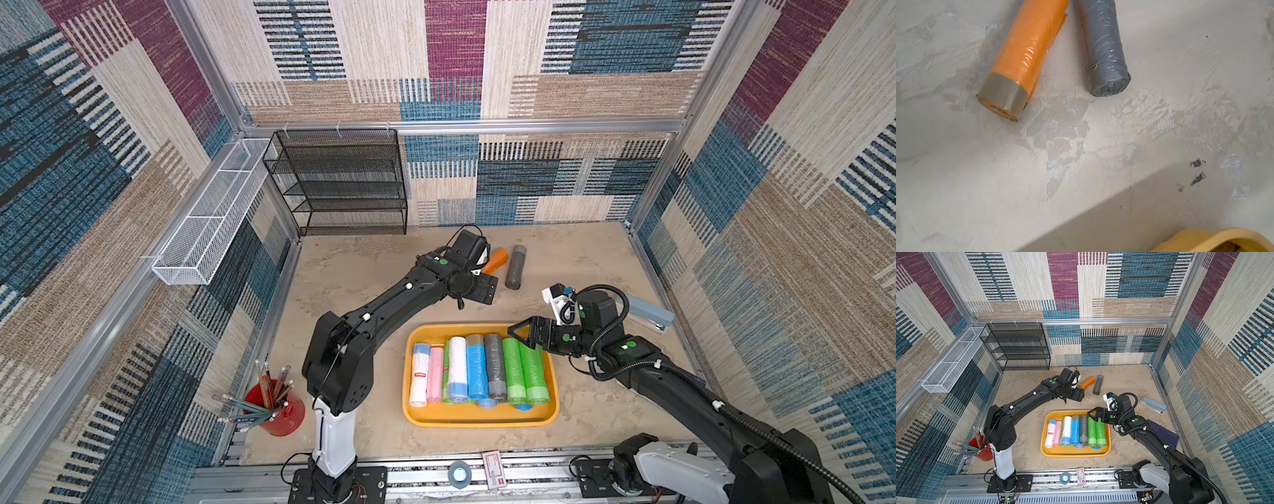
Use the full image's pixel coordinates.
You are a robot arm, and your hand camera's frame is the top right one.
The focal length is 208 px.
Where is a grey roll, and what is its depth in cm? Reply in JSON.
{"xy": [1103, 31], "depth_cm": 21.6}
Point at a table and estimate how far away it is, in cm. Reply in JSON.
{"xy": [914, 160], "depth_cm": 21.7}
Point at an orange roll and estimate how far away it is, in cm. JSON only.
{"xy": [1031, 41], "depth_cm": 20.5}
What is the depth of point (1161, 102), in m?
0.27
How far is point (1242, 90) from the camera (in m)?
0.28
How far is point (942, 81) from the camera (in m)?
0.23
